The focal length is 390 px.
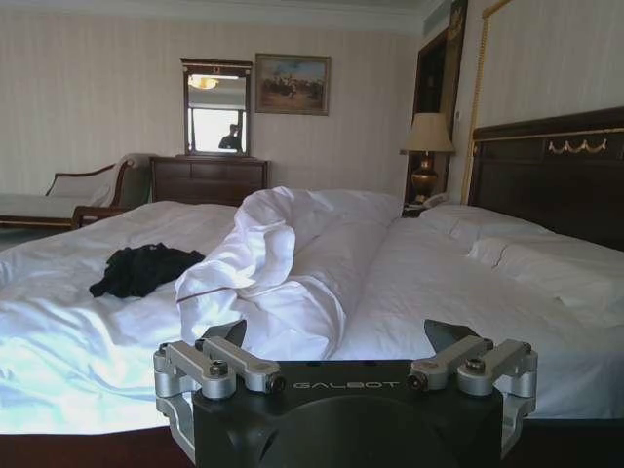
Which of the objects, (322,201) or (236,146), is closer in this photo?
(322,201)

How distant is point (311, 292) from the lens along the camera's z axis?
2.688 feet

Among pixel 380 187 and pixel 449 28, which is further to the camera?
pixel 380 187

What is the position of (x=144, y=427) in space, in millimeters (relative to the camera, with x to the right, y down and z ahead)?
(-335, 373, 757)

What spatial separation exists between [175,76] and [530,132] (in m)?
3.459

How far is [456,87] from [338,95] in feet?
4.661

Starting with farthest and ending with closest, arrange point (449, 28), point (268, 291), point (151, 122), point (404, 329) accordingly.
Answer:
point (151, 122) > point (449, 28) > point (404, 329) > point (268, 291)

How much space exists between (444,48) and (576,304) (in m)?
3.147

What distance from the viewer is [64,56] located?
12.777 feet

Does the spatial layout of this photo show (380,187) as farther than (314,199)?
Yes

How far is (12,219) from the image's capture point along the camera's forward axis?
3535mm

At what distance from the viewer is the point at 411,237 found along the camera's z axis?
1.958 meters

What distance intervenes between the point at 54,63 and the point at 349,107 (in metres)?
3.080

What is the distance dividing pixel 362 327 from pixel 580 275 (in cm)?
66.5

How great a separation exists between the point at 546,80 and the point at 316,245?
65.49 inches

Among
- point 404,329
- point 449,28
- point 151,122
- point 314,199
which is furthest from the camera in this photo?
point 151,122

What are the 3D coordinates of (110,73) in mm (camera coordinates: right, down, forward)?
(-2104, -1723, 3950)

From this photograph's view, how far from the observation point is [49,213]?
11.584 feet

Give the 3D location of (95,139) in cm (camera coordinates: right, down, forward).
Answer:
(-234.0, -106.9, 408.5)

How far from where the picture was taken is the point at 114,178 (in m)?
3.525

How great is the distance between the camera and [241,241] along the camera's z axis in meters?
0.818

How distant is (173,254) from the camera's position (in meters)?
1.121

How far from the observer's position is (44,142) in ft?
13.345
